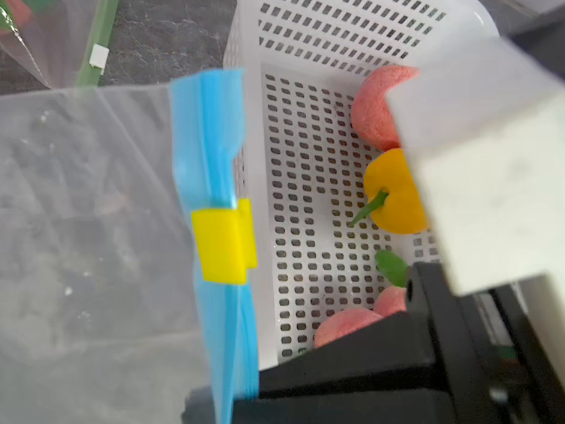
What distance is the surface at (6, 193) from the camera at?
Roughly 0.239 m
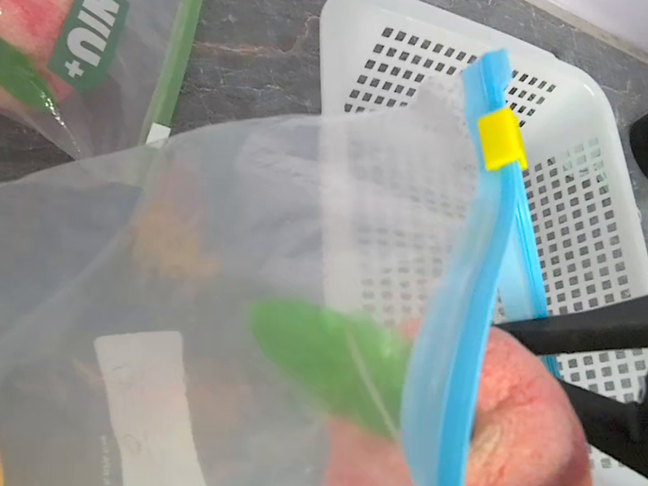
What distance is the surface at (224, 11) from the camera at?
Roughly 0.439 m
